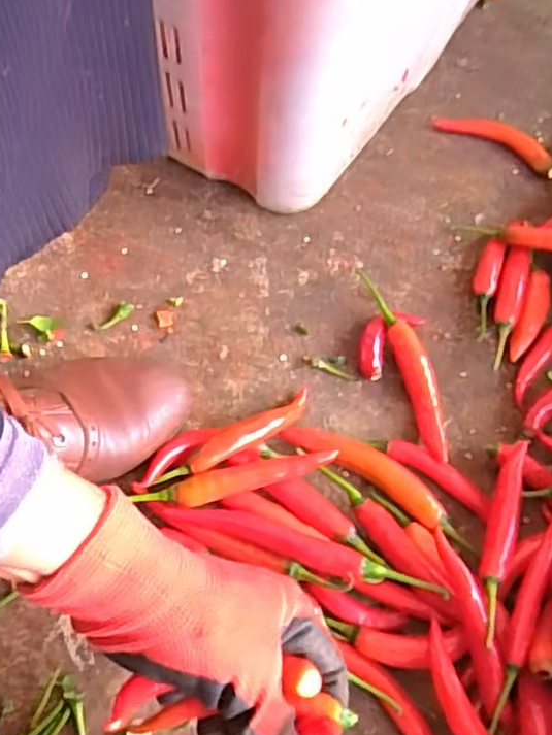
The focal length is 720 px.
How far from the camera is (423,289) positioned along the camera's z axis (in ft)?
1.844

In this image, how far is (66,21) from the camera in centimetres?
28.9

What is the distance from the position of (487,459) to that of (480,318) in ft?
0.365

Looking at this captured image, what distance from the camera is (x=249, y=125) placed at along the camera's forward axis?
19.40 inches

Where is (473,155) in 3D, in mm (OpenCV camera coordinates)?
(167, -181, 615)

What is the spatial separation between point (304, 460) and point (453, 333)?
0.547 feet

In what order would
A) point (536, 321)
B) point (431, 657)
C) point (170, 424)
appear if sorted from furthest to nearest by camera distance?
point (536, 321)
point (170, 424)
point (431, 657)

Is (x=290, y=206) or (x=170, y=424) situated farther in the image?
(x=290, y=206)

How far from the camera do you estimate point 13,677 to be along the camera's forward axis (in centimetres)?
42.5

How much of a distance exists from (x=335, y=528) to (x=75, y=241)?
293 millimetres

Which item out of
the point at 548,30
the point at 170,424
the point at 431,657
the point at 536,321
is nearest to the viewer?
the point at 431,657

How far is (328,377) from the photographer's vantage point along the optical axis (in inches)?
20.54

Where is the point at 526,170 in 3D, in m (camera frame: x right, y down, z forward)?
(0.211, -0.166, 0.611)

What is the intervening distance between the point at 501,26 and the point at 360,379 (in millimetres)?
406

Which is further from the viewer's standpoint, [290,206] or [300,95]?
[290,206]

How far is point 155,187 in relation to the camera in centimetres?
58.0

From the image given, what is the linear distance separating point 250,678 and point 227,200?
38.3cm

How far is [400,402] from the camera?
1.709 feet

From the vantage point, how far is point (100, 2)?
0.303 meters

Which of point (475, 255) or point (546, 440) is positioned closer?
point (546, 440)

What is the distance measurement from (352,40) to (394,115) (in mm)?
213

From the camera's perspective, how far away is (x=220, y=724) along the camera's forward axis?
347 millimetres

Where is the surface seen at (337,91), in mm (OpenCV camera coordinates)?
(39, -175, 453)
